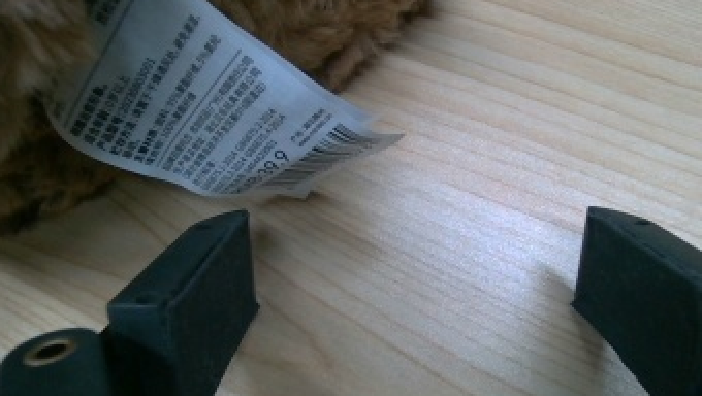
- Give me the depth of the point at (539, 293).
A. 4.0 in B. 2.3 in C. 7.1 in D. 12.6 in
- A. 4.0 in
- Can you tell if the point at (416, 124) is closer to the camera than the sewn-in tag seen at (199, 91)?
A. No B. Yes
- A. No
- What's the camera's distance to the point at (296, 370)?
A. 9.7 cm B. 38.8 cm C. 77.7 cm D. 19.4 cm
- A. 9.7 cm
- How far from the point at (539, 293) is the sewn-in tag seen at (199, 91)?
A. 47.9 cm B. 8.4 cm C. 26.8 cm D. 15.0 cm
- B. 8.4 cm
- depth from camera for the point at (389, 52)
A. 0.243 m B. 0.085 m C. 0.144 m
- C. 0.144 m
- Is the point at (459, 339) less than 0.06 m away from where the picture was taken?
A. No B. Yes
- A. No
